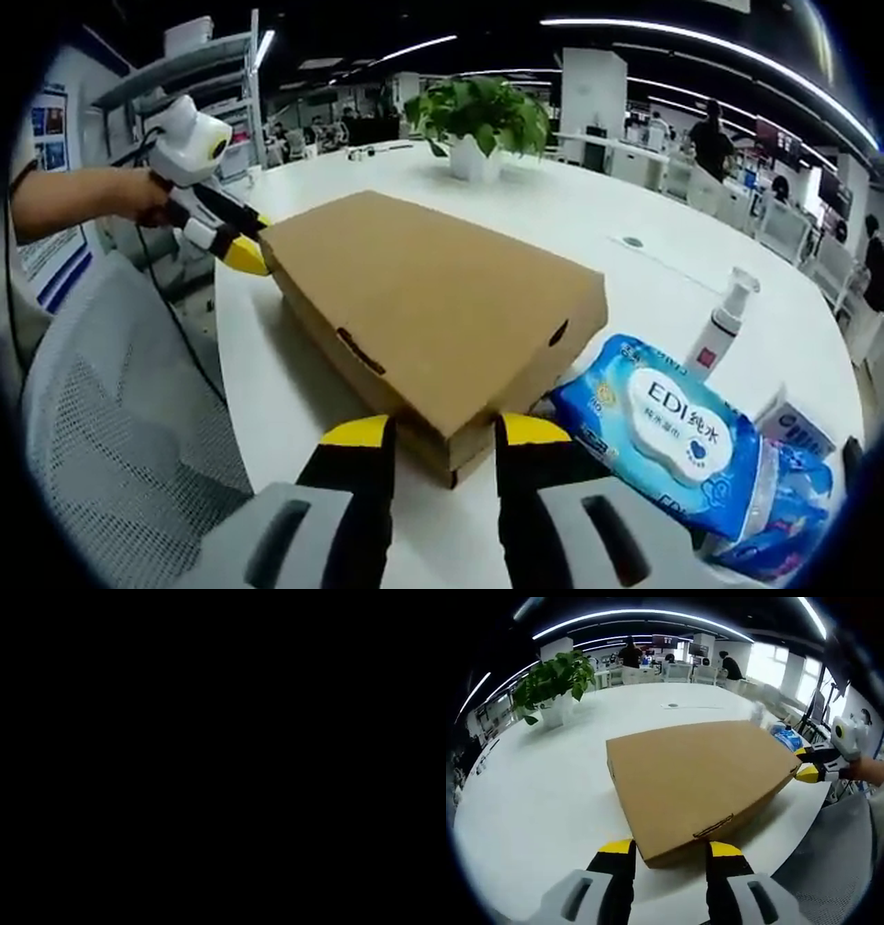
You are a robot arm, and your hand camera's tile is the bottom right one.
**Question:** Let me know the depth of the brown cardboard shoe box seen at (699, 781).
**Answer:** About 0.130 meters

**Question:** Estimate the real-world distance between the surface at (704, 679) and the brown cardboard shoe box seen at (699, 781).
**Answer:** About 3.369 meters

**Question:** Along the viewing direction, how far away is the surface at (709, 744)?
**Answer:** About 0.174 meters

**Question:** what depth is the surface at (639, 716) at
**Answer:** About 0.444 meters

